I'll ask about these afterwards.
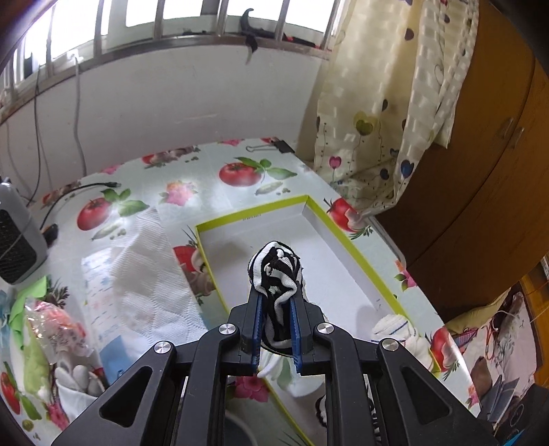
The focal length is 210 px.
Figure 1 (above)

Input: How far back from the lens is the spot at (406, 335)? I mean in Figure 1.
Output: 5.9 in
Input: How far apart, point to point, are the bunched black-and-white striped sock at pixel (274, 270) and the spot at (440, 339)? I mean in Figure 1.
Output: 10.4 in
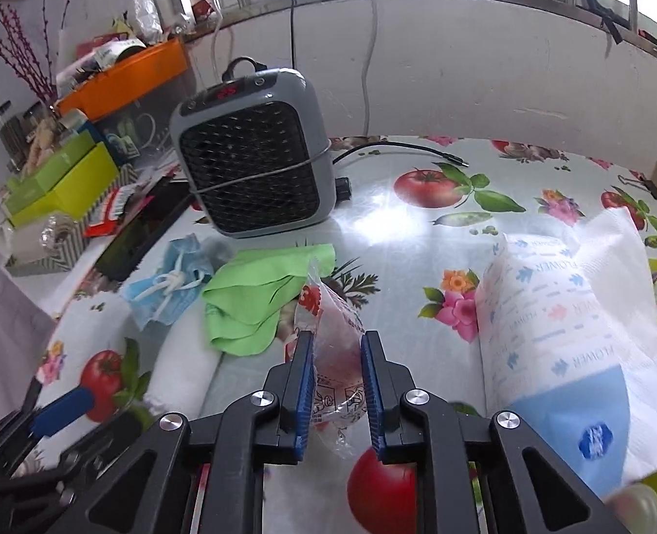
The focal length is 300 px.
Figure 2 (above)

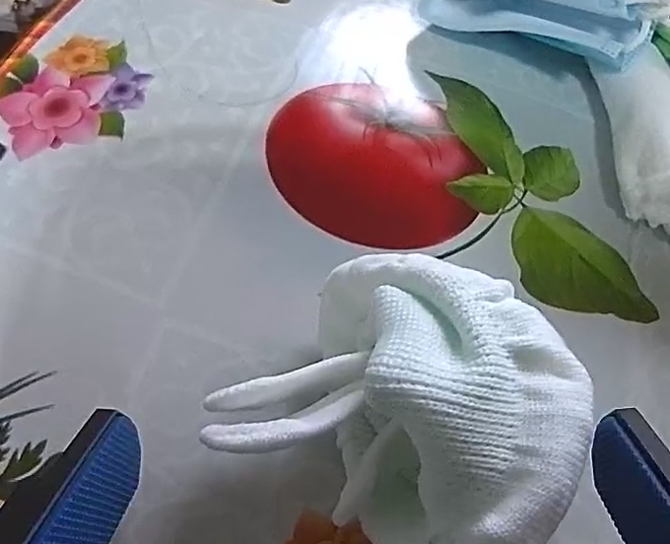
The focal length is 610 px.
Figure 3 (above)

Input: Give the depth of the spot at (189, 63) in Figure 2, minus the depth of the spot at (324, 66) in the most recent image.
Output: 10.0 in
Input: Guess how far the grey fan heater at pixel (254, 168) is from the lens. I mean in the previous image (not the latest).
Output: 8.1 in
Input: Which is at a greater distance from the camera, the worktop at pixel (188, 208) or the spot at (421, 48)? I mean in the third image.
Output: the spot at (421, 48)
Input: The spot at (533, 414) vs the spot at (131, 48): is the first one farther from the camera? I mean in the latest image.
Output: no
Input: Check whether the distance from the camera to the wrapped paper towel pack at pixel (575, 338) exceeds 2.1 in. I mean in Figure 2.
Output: yes
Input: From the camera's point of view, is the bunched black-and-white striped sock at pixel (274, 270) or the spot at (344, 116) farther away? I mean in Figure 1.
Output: the spot at (344, 116)
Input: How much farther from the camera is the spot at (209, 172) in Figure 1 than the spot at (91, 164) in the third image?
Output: 6.2 in
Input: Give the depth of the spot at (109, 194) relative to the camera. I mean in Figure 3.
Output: 6.2 in
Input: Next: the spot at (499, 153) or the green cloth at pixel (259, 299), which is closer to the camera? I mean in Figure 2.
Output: the green cloth at pixel (259, 299)
